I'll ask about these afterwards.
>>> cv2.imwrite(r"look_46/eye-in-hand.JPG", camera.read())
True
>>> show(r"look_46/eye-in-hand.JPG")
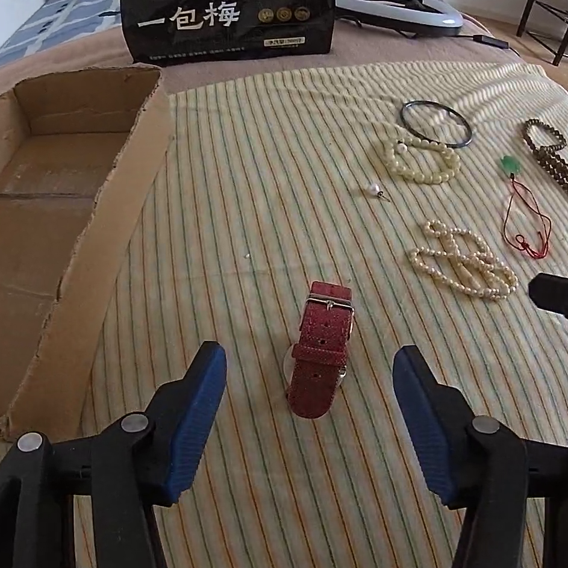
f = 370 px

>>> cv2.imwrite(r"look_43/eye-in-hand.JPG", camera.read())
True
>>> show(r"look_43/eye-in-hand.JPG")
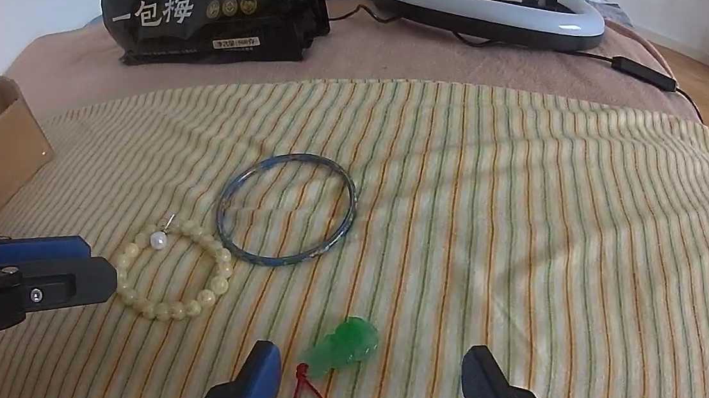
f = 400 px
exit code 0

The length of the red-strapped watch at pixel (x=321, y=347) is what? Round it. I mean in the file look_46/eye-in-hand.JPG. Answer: 2 inches
